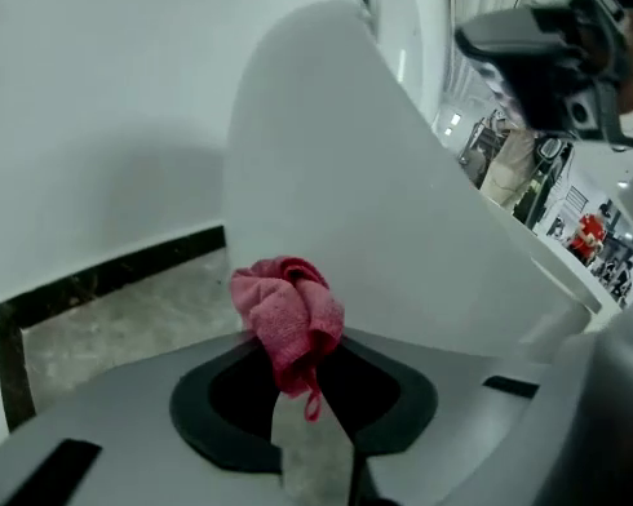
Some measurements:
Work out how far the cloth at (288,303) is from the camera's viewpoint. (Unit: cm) 9.1 cm
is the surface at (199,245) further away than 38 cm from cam yes
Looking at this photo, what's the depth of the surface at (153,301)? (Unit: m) 0.372 m
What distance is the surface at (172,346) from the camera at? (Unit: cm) 32.7 cm
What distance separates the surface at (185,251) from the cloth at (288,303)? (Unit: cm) 51.7 cm
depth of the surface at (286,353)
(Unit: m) 0.083 m
